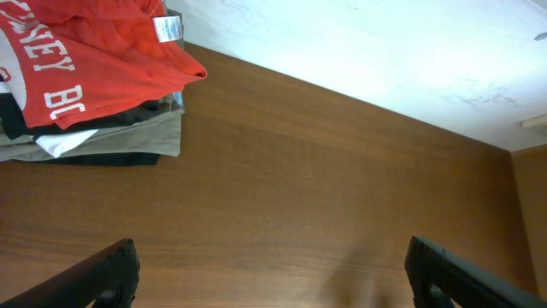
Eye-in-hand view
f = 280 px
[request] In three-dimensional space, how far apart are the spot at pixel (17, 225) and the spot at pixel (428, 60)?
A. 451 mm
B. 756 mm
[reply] B
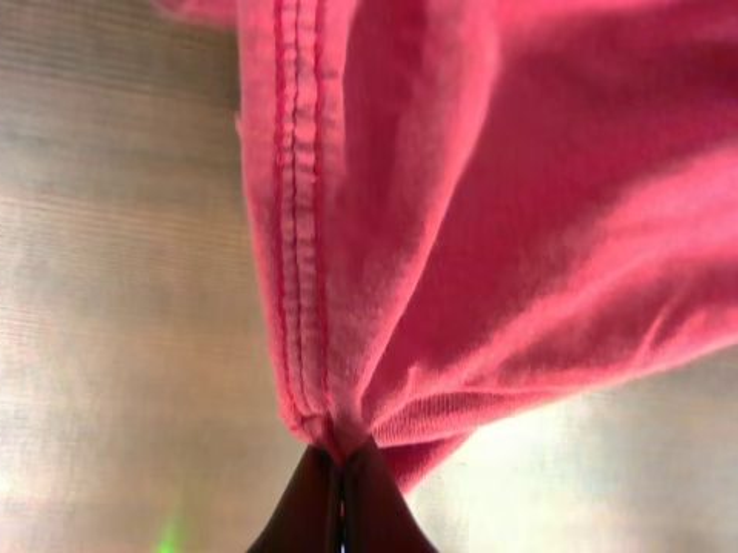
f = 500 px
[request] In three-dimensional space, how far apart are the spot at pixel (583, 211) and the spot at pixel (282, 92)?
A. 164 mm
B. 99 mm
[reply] B
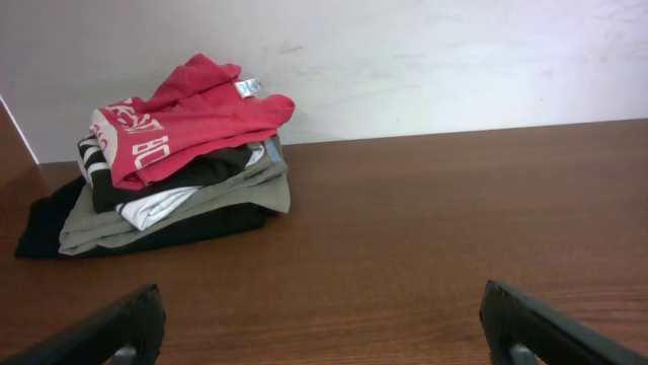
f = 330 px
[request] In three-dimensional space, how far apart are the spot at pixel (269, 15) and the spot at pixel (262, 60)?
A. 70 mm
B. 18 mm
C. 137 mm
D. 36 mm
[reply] A
